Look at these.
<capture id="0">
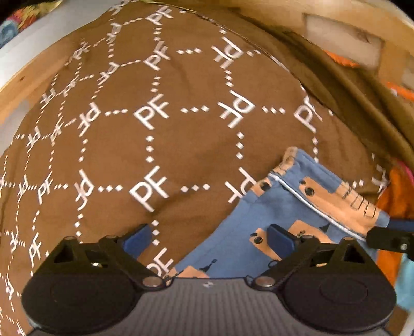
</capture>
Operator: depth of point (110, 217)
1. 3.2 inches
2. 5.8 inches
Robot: 2
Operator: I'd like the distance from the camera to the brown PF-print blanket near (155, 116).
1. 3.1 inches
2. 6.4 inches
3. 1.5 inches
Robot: 2
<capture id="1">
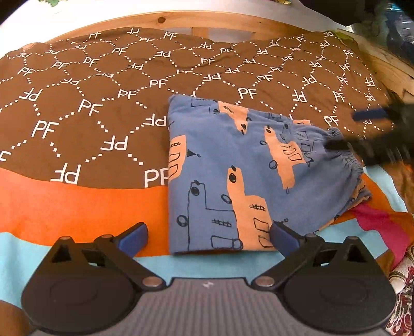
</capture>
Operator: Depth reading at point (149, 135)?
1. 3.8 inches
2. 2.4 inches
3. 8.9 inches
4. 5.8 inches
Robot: 3
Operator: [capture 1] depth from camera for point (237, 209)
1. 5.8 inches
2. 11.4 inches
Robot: 1
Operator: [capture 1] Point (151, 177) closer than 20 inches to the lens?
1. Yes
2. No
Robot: 1
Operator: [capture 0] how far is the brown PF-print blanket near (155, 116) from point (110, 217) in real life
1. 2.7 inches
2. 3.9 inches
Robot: 2
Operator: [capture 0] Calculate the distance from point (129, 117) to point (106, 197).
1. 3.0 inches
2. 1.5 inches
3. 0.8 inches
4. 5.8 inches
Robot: 1
